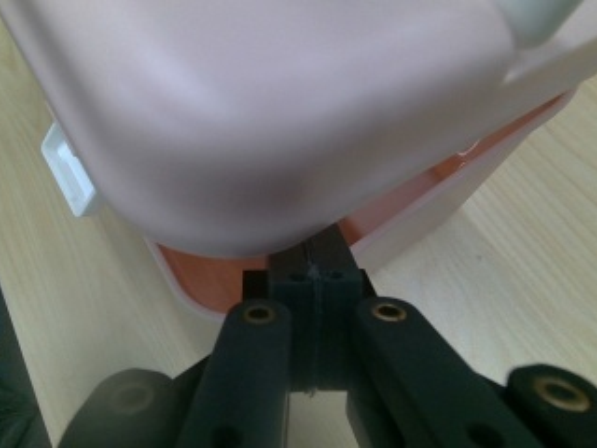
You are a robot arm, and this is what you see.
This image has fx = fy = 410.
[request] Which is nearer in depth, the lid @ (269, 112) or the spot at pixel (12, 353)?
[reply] lid @ (269, 112)
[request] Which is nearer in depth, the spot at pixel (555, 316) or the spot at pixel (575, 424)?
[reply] spot at pixel (575, 424)
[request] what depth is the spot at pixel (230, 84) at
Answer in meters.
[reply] 0.066
